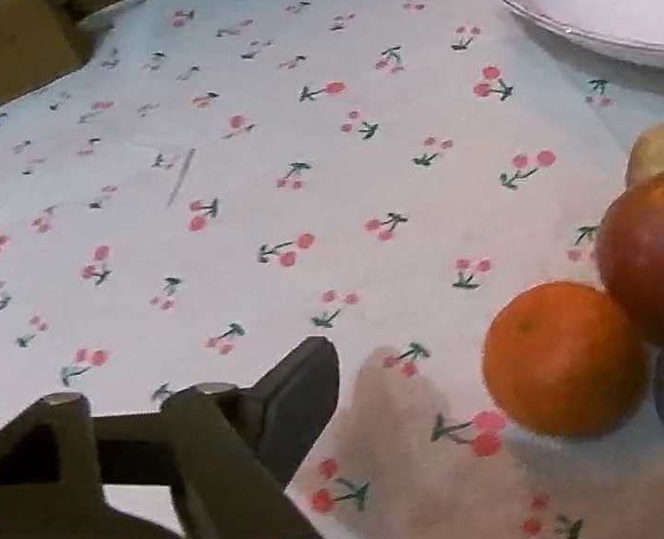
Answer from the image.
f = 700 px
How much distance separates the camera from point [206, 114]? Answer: 27.7 cm
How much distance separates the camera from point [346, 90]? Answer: 25.6 cm
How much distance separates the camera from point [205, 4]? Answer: 34.1 cm
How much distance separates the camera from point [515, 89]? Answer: 22.6 cm
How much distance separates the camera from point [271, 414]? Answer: 11.4 cm
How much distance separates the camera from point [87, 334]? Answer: 22.6 cm
